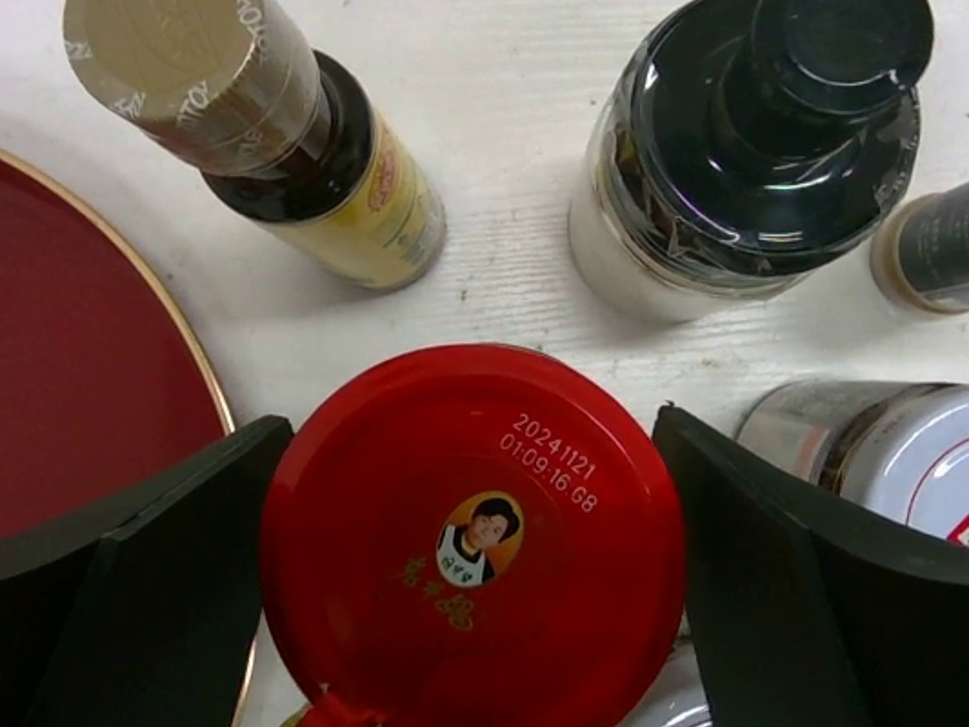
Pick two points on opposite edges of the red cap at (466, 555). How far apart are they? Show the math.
Real span ~ 6.3 cm
Endpoints: (262, 555), (684, 555)
Span in pixels = 684 - 262 = 422 px
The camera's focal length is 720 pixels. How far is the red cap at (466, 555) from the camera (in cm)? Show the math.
Distance = focal length * real span / span in pixels = 720 * 6.3 / 422 = 10.7 cm
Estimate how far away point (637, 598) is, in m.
0.103
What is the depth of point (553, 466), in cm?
10.5
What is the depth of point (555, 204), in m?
0.244
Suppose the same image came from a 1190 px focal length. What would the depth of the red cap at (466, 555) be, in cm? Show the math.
Distance = focal length * real span / span in pixels = 1190 * 6.3 / 422 = 17.8 cm
